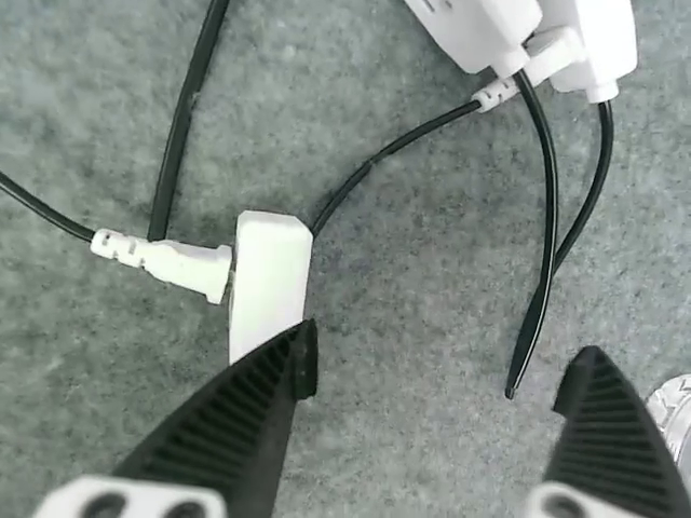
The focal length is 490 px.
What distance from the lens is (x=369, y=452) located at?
0.673 ft

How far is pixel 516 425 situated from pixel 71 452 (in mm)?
183

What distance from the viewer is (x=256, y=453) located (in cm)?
8.7

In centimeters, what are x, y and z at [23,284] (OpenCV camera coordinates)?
(-10.5, 0.8, 15.5)

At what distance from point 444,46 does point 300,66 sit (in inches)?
2.16

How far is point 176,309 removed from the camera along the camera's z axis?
0.559 ft

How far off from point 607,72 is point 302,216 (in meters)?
0.13

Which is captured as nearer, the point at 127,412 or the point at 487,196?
the point at 127,412

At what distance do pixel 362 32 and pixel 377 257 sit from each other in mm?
83

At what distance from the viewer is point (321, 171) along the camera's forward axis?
0.588 ft

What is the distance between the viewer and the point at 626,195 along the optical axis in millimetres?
228

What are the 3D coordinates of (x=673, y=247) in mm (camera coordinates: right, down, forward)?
(157, -6, 241)

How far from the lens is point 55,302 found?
0.16m

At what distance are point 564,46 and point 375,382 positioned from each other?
0.483 feet

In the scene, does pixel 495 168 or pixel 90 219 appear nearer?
pixel 90 219

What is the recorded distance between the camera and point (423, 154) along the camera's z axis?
0.628 feet

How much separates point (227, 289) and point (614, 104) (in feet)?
0.61

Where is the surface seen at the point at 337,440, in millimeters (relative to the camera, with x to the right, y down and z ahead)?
(-7, 74, 199)

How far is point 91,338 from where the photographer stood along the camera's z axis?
0.536ft

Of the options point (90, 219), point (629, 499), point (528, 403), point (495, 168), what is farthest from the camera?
point (528, 403)

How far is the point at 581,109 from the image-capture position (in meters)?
0.21

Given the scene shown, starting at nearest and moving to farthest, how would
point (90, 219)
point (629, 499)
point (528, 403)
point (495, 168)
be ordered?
point (629, 499)
point (90, 219)
point (495, 168)
point (528, 403)

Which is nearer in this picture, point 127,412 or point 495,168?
point 127,412
